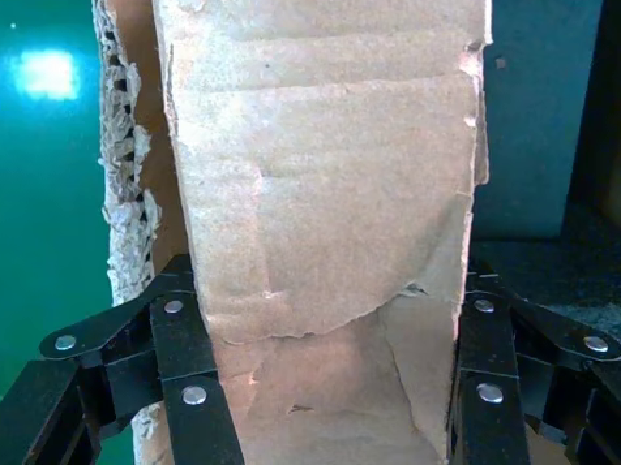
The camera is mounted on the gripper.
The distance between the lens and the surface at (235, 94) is 10cm.
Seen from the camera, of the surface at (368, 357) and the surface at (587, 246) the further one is the surface at (587, 246).
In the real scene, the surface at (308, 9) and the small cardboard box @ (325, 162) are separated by 3cm, point to point.
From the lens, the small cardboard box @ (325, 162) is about 11cm away.
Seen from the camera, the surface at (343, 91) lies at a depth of 10cm.
